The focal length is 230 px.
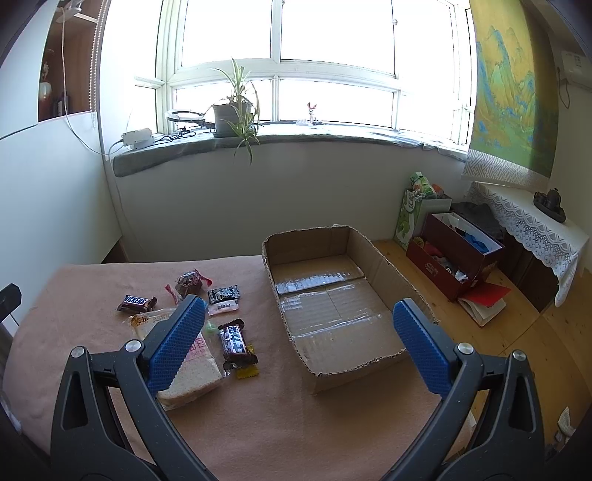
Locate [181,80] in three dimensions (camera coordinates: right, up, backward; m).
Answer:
(-0.738, 0.979, -1.070)

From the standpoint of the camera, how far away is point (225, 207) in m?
0.77

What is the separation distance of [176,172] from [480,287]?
1.16 meters

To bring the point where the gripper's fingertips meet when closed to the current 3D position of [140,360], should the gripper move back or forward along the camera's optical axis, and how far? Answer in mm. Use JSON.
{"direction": "back", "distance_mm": 73}

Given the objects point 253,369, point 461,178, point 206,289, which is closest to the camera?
point 253,369

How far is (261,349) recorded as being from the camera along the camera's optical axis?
26.7 centimetres

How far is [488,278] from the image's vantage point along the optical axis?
691 millimetres

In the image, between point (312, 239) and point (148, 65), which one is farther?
point (148, 65)

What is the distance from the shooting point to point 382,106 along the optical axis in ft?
4.57

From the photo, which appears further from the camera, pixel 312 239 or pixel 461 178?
pixel 461 178

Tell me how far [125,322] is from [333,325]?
0.33 meters

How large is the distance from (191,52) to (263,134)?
1.09 meters

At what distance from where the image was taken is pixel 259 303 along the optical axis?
0.34m

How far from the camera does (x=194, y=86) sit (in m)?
1.14

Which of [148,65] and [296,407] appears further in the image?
[148,65]

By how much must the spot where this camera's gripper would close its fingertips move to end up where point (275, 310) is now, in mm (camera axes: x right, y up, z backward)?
(-34, -79, -198)

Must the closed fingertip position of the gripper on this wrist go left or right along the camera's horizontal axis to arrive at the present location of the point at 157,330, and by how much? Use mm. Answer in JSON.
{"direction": "left", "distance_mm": 57}

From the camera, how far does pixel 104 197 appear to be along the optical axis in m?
0.62

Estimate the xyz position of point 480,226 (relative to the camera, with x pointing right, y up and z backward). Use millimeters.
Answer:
(766, 28, -726)

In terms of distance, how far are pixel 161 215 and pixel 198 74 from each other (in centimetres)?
100.5

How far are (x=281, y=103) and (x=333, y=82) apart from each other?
38.5 centimetres

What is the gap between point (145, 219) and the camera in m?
0.73

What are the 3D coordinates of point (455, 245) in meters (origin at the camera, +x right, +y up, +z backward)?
(0.554, -0.040, -0.659)

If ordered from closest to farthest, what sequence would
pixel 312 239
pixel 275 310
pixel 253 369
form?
pixel 253 369 < pixel 275 310 < pixel 312 239

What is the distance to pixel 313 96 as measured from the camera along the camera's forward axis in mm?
1295

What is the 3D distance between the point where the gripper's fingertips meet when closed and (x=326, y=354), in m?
0.17

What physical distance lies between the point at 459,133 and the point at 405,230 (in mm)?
1471
